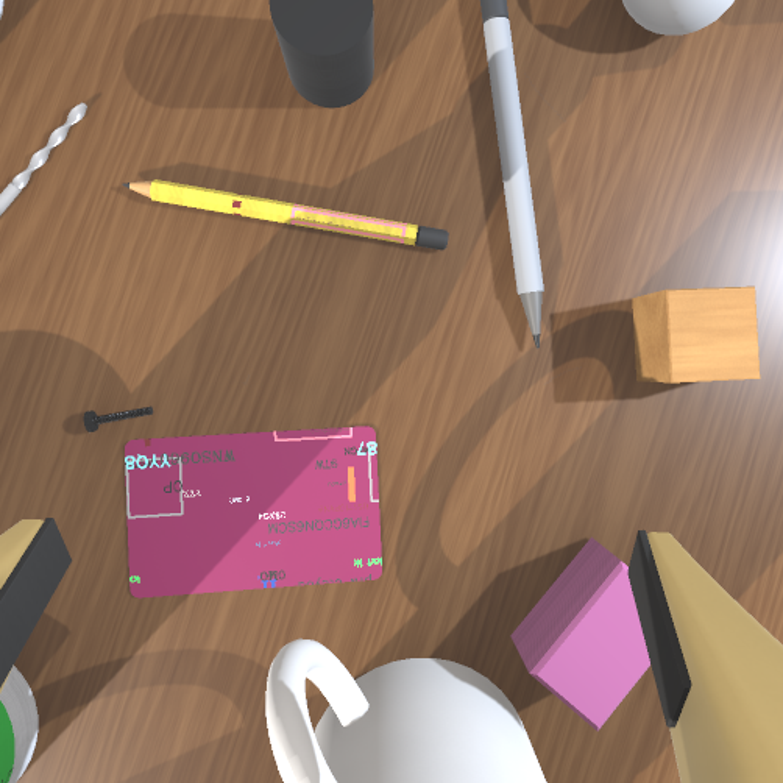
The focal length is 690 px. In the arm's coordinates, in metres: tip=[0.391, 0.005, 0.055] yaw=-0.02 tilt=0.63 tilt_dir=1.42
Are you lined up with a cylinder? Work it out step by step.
Cylinder: pixel (325, 28)
Going straight down, the gripper lands at: (360, 463)
Gap right in the image ~ -0.013 m
Gap up in the image ~ 0.135 m
Image right, in the arm's axes = (cos(yaw), sin(yaw)) = (cos(-0.02), sin(-0.02)) = (1.000, -0.020)
Image up, in the arm's axes = (-sin(yaw), cos(yaw)) = (0.020, 1.000)
Move = gap right * image right + gap up * image up = -0.013 * (1.000, -0.020) + 0.135 * (0.020, 1.000) = (-0.010, 0.135) m
Target = tip + move = (0.391, 0.005) + (-0.010, 0.135) = (0.381, 0.140) m
Distance to move = sqrt((-0.010)**2 + 0.135**2) = 0.135 m
Lined up (within 0.02 m)? 0.135 >= 0.02, so no
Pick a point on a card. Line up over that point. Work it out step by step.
Card: pixel (251, 510)
Going straight down, the gripper lands at: (360, 463)
Gap right in the image ~ -0.037 m
Gap up in the image ~ -0.017 m
Image right, in the arm's axes = (cos(yaw), sin(yaw)) = (cos(-0.02), sin(-0.02)) = (1.000, -0.020)
Image up, in the arm's axes = (-sin(yaw), cos(yaw)) = (0.020, 1.000)
Move = gap right * image right + gap up * image up = -0.037 * (1.000, -0.020) + (-0.017) * (0.020, 1.000) = (-0.037, -0.016) m
Target = tip + move = (0.391, 0.005) + (-0.037, -0.016) = (0.354, -0.011) m
Distance to move = sqrt((-0.037)**2 + (-0.016)**2) = 0.040 m
Lined up before moving (within 0.02 m)? 0.040 >= 0.02, so no
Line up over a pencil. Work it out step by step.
Pencil: pixel (292, 214)
Going straight down, the gripper lands at: (360, 463)
Gap right in the image ~ -0.025 m
Gap up in the image ~ 0.086 m
Image right, in the arm's axes = (cos(yaw), sin(yaw)) = (cos(-0.02), sin(-0.02)) = (1.000, -0.020)
Image up, in the arm's axes = (-sin(yaw), cos(yaw)) = (0.020, 1.000)
Move = gap right * image right + gap up * image up = -0.025 * (1.000, -0.020) + 0.086 * (0.020, 1.000) = (-0.023, 0.086) m
Target = tip + move = (0.391, 0.005) + (-0.023, 0.086) = (0.368, 0.091) m
Distance to move = sqrt((-0.023)**2 + 0.086**2) = 0.089 m
Lined up before moving (within 0.02 m)? 0.089 >= 0.02, so no
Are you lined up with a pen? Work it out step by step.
Pen: pixel (512, 153)
Going straight down, the gripper lands at: (360, 463)
Gap right in the image ~ 0.051 m
Gap up in the image ~ 0.110 m
Image right, in the arm's axes = (cos(yaw), sin(yaw)) = (cos(-0.02), sin(-0.02)) = (1.000, -0.020)
Image up, in the arm's axes = (-sin(yaw), cos(yaw)) = (0.020, 1.000)
Move = gap right * image right + gap up * image up = 0.051 * (1.000, -0.020) + 0.110 * (0.020, 1.000) = (0.053, 0.109) m
Target = tip + move = (0.391, 0.005) + (0.053, 0.109) = (0.444, 0.114) m
Distance to move = sqrt(0.053**2 + 0.109**2) = 0.121 m
Lined up (within 0.02 m)? 0.121 >= 0.02, so no
